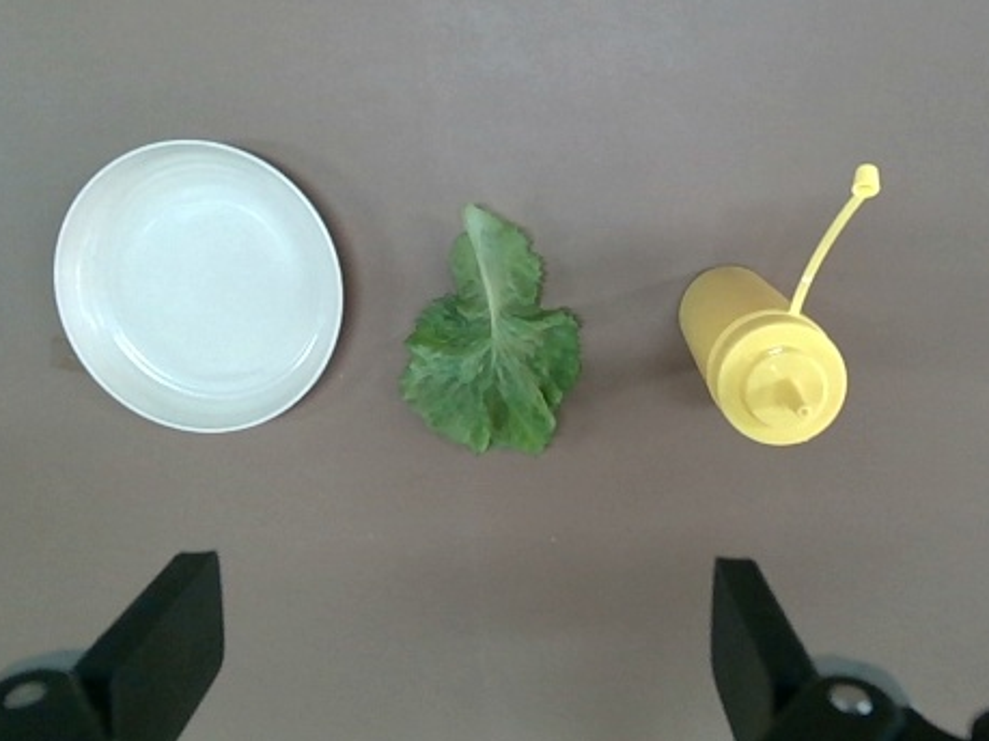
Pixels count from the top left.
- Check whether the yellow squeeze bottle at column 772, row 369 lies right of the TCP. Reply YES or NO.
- YES
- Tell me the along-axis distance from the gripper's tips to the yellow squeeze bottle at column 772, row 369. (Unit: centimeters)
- 22.3 centimeters
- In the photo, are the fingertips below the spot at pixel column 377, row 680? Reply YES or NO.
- NO
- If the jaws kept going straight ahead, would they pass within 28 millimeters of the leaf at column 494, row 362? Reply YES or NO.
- NO
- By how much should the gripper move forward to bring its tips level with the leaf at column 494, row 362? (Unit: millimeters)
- 387 millimeters
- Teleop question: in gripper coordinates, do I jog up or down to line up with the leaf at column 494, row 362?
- down
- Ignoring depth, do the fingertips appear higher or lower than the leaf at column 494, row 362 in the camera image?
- lower
